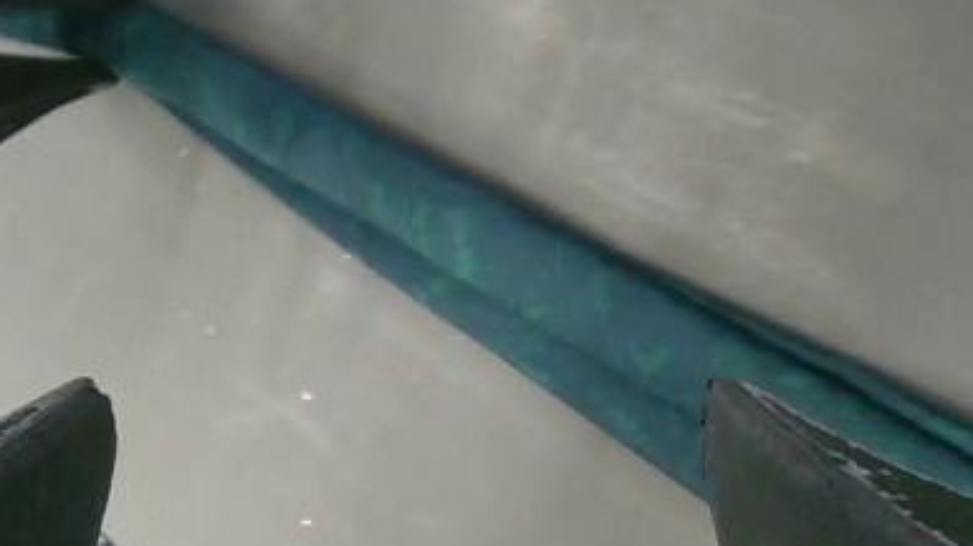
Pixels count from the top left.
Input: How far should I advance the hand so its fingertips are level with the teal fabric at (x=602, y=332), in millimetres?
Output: Roughly 92 millimetres
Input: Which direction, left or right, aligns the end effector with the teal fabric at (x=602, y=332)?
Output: Right
